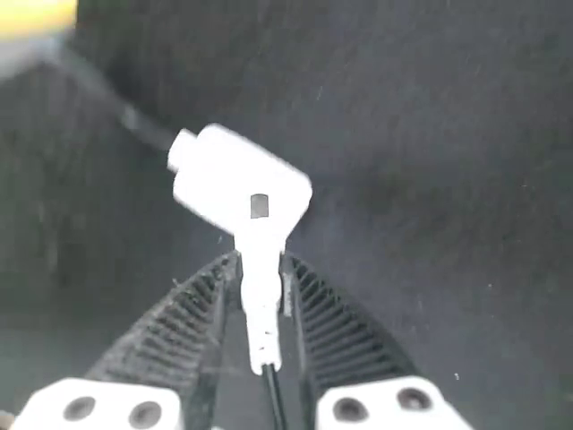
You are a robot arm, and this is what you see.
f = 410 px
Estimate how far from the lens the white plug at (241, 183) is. 147 mm
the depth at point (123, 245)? 184 mm
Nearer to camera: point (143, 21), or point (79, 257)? Point (143, 21)
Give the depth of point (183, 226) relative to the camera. 181 mm
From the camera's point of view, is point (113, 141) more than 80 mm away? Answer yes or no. Yes
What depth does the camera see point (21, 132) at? 172 mm
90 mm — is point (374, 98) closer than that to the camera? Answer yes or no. No
